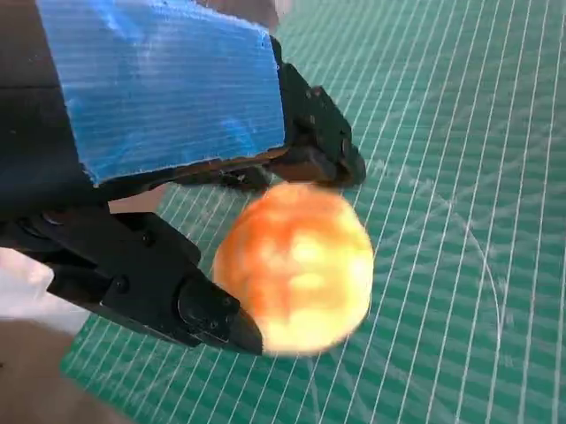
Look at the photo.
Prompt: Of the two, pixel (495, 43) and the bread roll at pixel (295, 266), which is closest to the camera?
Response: bread roll at pixel (295, 266)

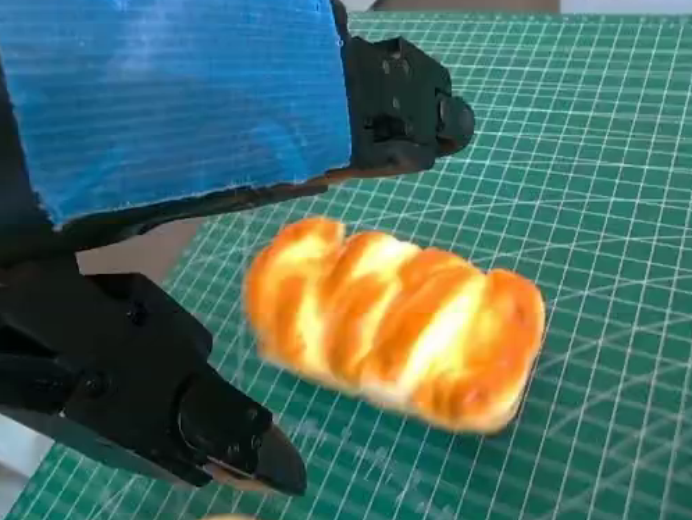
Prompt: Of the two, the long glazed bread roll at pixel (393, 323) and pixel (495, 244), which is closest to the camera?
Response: long glazed bread roll at pixel (393, 323)

